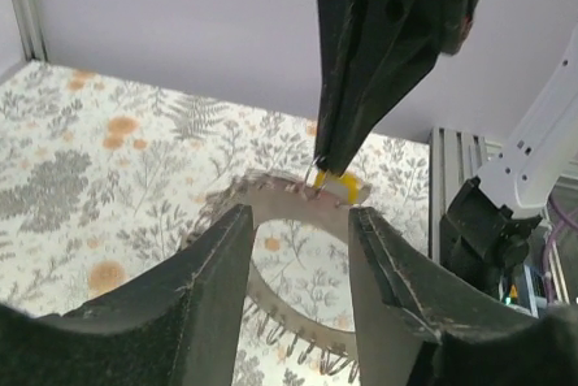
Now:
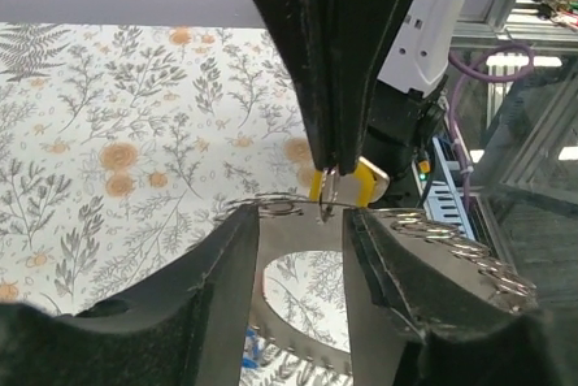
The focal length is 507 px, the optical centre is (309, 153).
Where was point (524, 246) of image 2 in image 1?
out of view
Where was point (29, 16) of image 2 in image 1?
[200, 90]
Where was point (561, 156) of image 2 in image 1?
out of view
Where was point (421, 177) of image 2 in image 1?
[506, 299]
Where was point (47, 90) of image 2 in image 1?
[201, 152]
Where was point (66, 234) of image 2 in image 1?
hidden
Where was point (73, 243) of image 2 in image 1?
hidden
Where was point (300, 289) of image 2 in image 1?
hidden
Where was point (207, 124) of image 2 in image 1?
hidden
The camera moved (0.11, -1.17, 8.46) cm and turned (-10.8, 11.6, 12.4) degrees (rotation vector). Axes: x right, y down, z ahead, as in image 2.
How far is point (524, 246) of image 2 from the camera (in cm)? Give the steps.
In image 1: out of view, so can't triangulate
Estimated depth ≈ 53.8 cm
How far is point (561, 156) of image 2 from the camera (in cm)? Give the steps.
In image 1: out of view, so can't triangulate
Estimated depth ≈ 63.7 cm
